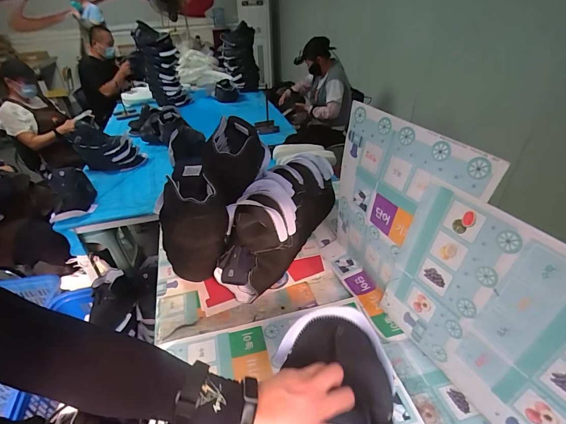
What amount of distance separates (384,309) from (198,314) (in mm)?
504

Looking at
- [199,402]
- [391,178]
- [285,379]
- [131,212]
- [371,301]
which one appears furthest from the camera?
[131,212]

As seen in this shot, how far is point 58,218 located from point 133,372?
44.40 inches

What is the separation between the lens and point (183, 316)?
0.876 m

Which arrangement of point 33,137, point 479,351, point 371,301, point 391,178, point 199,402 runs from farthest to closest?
point 33,137
point 371,301
point 391,178
point 479,351
point 199,402

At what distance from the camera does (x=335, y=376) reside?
41.8 cm

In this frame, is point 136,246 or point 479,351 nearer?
point 479,351

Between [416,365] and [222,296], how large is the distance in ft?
1.733

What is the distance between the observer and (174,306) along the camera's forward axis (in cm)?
90.8

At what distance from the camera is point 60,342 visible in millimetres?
356

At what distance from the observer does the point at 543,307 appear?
524 mm

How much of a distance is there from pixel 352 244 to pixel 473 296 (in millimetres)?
396

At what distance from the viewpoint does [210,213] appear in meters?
0.752

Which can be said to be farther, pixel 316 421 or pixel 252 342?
pixel 252 342

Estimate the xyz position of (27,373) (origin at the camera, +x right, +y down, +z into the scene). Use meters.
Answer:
(-0.281, 0.178, 0.343)

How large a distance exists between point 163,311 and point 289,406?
612mm

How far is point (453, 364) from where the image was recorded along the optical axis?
691mm

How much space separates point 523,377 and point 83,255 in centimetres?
150.4

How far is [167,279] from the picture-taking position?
998 mm

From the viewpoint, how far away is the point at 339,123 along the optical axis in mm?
2531

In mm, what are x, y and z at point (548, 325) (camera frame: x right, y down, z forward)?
(427, 183, 520)

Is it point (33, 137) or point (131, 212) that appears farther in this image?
point (33, 137)

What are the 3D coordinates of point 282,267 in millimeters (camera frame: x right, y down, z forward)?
(-3, 167, 954)
